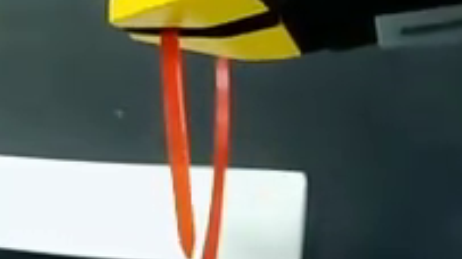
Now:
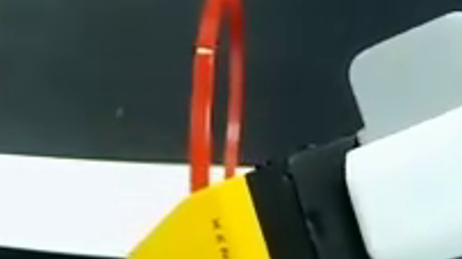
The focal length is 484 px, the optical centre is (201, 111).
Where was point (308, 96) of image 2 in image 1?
[307, 97]
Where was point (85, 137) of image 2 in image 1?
[85, 138]
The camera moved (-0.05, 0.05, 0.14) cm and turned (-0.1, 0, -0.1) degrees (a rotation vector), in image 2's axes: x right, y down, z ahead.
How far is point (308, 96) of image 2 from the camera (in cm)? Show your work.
Match in image 1: (307, 97)
Lens distortion: small
Without the rotation = (307, 97) rotated by (0.1, 0, 0.1) degrees = (307, 96)
Parallax in x = 307 − 308 = -1 px, too small to triangulate
Depth ≈ 43.0 cm
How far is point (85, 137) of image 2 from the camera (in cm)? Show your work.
Match in image 1: (85, 138)
Lens distortion: small
Without the rotation = (85, 138) rotated by (0.1, 0, 0.1) degrees = (85, 137)
Parallax in x = 85 − 85 = 0 px, too small to triangulate
Depth ≈ 41.2 cm
